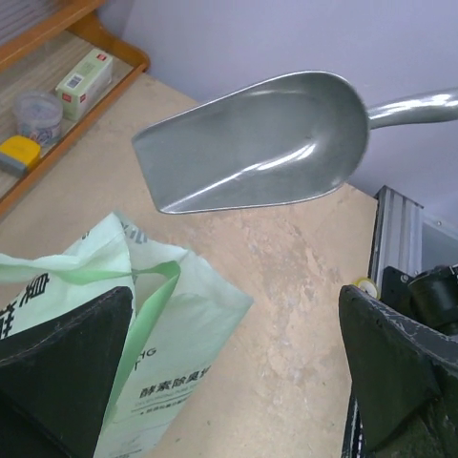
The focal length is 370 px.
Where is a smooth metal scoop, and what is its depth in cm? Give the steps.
Location: (282, 140)
Opposite edges: (148, 186), (430, 92)
Size in the image = √((430 - 148)² + (186 - 92)²) = 297 px
Real size ≈ 18.3 cm
Distance from the camera = focal length × real size / size in the image = 370 × 18.3 / 297 = 22.8 cm
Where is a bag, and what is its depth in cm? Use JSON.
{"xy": [187, 307], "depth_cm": 25.8}
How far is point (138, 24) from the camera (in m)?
0.656
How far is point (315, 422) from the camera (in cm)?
48.0
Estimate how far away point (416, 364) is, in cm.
8.1
